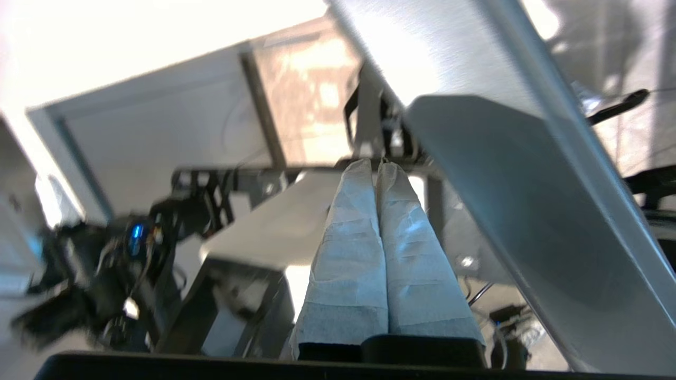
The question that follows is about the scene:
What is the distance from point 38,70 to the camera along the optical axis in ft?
1.951

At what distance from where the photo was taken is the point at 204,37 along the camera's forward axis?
425mm
